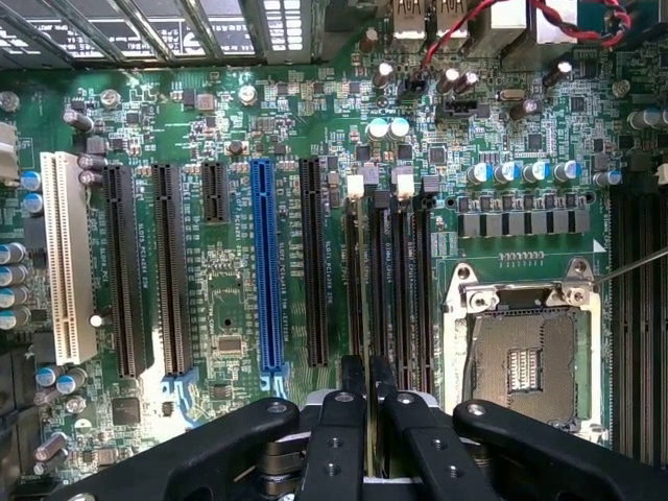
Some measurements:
measured depth of the ram @ x=361, y=282:
18cm
the open processor socket @ x=523, y=360 camera range:
19cm
the spot at pixel x=490, y=176 distance from lens:
18cm
camera-to-spot at pixel x=521, y=354 distance:
19cm
the spot at pixel x=596, y=78 z-depth:
19cm
camera range to the spot at pixel x=532, y=340:
19cm
